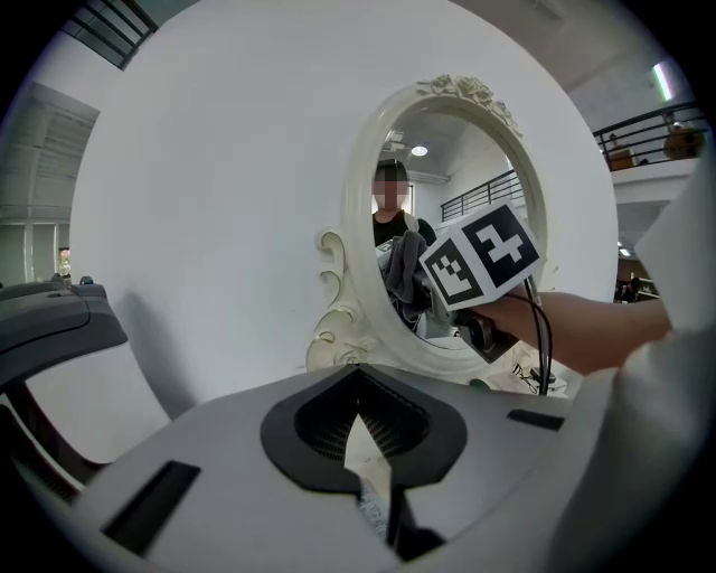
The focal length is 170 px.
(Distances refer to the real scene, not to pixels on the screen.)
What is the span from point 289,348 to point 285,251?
17.1cm

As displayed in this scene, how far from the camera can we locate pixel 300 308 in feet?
0.900

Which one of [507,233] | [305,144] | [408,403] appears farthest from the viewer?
[305,144]

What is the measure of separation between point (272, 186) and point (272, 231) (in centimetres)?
7.6

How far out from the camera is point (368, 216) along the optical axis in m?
0.254

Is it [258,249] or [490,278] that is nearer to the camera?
[490,278]

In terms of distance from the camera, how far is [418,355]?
29.4 centimetres

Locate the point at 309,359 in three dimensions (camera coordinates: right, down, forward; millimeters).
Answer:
(-87, 137, 286)

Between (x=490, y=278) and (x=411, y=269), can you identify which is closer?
(x=490, y=278)

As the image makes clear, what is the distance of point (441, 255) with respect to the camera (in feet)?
0.439

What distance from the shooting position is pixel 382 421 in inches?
3.11

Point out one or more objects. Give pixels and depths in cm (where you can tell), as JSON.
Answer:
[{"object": "cloth", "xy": [401, 275], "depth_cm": 27.3}, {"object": "mirror", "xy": [448, 169]}]

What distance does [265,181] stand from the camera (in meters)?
0.235

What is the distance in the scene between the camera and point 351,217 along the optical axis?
252 millimetres

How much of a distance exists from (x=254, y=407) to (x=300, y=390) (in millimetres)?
23

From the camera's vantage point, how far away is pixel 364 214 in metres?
0.253

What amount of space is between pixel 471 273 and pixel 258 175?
12.96 inches

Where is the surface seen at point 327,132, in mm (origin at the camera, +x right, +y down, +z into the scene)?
(-51, -260, 228)
